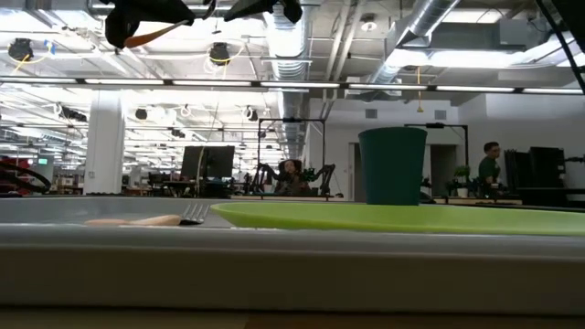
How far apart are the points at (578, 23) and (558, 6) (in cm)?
3.2
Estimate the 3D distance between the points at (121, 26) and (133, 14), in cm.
6.8
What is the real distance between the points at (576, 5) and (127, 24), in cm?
58.7
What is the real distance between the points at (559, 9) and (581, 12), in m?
0.025
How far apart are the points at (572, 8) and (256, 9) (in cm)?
41.0
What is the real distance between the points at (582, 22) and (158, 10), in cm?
53.4
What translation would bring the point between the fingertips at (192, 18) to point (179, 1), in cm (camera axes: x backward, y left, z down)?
1.4, 1.2, -1.6
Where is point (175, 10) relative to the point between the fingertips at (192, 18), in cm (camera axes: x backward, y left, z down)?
2.2, 1.5, 0.0
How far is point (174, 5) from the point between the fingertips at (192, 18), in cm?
2.7
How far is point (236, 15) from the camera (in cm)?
45.2
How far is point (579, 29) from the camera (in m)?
0.378
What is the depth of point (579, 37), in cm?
38.2
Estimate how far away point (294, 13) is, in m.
0.441
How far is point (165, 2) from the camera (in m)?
0.371
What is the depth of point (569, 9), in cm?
37.7
